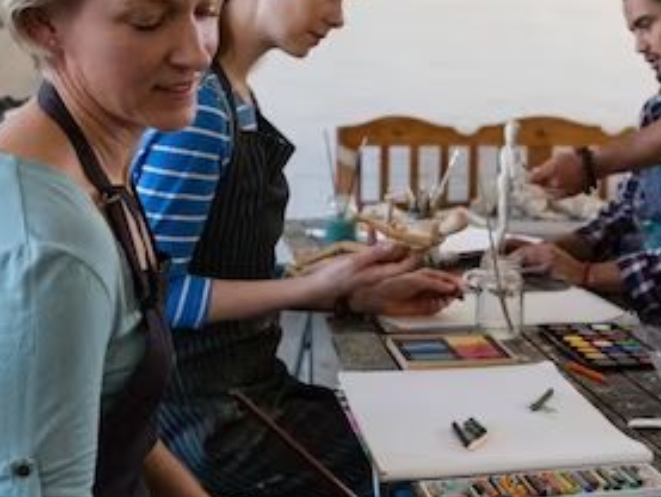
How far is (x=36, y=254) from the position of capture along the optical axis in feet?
2.88

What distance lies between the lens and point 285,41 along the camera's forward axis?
1.77 meters

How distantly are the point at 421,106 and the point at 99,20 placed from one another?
13.7 feet

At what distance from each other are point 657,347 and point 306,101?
147 inches

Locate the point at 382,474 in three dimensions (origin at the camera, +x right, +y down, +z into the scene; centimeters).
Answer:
(5, 23, 115)

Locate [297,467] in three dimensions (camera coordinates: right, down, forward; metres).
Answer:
(-0.05, 0.31, 1.62)

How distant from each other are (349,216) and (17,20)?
1.66m

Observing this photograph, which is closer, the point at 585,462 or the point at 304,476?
the point at 585,462

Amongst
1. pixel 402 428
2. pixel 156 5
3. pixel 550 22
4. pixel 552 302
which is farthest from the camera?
pixel 550 22

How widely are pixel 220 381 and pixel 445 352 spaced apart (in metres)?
0.33

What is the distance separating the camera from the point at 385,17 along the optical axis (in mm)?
5036

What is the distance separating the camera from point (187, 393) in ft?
5.39

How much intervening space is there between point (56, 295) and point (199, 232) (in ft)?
2.25

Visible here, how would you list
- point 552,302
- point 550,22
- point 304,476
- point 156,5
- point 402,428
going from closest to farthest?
point 156,5
point 402,428
point 304,476
point 552,302
point 550,22

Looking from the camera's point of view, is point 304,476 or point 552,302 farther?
point 552,302

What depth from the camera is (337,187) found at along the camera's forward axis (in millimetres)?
3301

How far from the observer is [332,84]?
5082 millimetres

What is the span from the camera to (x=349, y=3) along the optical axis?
498cm

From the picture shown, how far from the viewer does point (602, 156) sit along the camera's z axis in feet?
6.93

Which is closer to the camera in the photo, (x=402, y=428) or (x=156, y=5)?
(x=156, y=5)

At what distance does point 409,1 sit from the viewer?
16.5ft

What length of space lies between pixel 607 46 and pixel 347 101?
1220 mm

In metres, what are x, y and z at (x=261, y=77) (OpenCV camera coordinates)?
(-0.30, -0.75, 5.01)
